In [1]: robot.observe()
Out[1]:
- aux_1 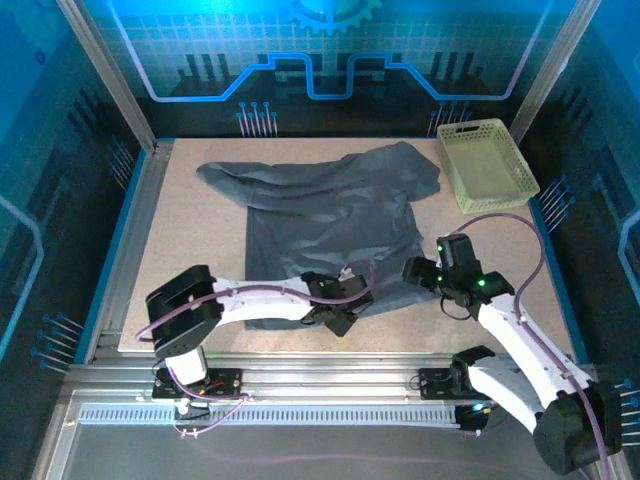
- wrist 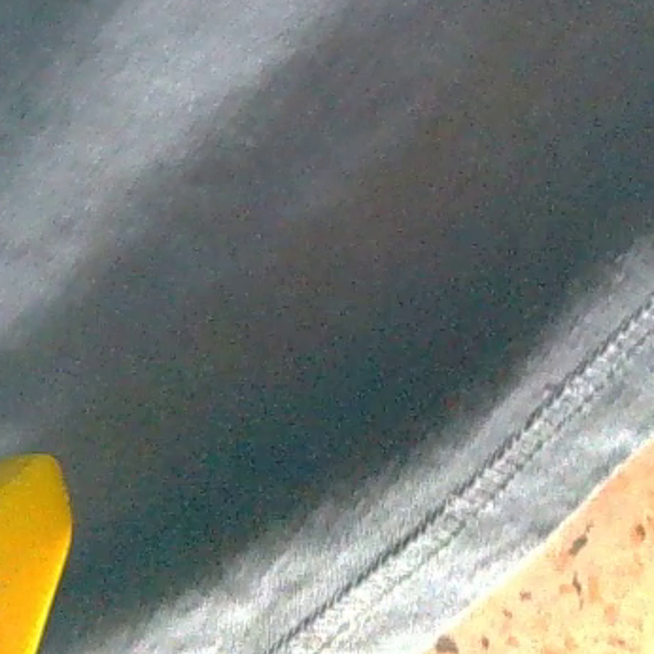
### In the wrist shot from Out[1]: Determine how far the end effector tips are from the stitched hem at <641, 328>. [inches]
2 inches

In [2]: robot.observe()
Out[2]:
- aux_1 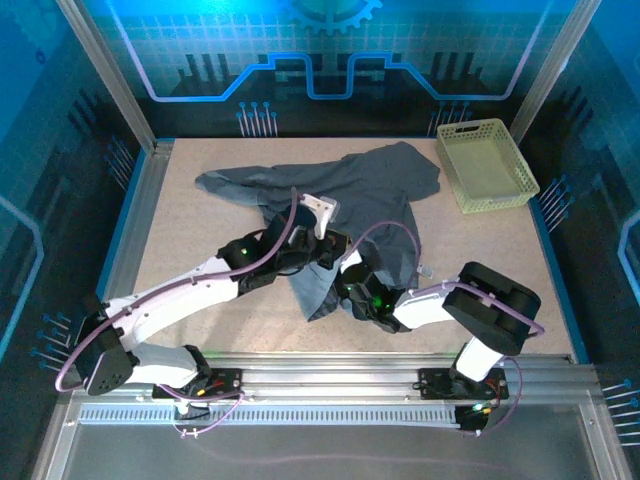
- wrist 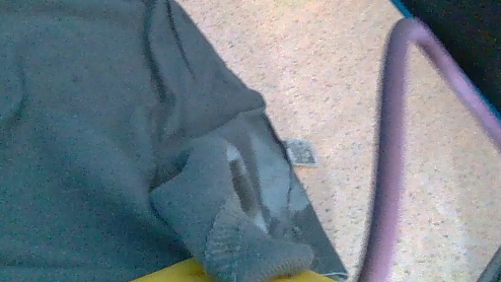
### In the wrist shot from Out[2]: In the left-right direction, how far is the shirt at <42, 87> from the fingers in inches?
left 7 inches

